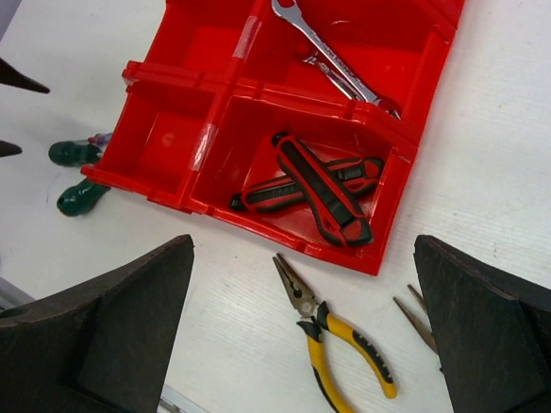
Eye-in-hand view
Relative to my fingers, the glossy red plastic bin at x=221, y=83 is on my left.
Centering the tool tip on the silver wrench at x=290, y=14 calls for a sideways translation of 11mm left.
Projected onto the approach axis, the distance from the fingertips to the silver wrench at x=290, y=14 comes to 279mm.
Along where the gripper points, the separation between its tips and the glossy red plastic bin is 219mm.
